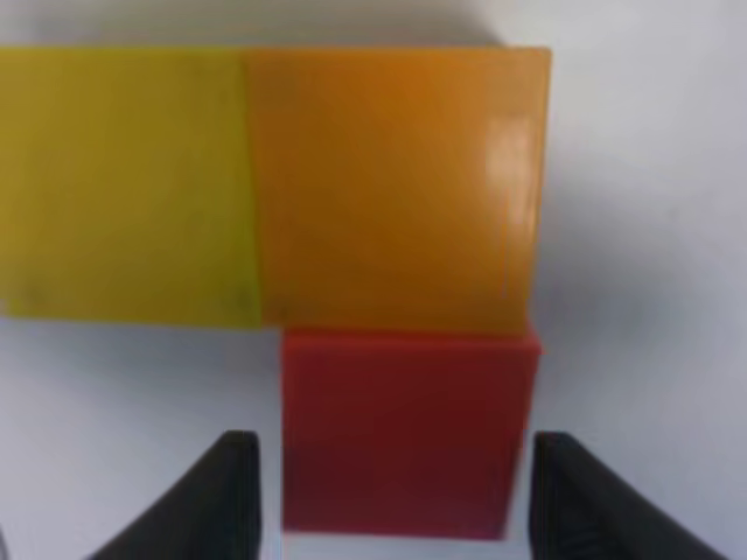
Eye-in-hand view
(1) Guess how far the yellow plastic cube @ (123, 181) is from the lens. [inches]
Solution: 4.4 in.
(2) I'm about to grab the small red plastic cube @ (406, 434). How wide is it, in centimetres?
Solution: 4.1 cm.
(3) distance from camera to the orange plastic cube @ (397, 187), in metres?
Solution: 0.108 m.
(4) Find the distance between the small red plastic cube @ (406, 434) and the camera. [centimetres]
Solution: 12.0 cm.
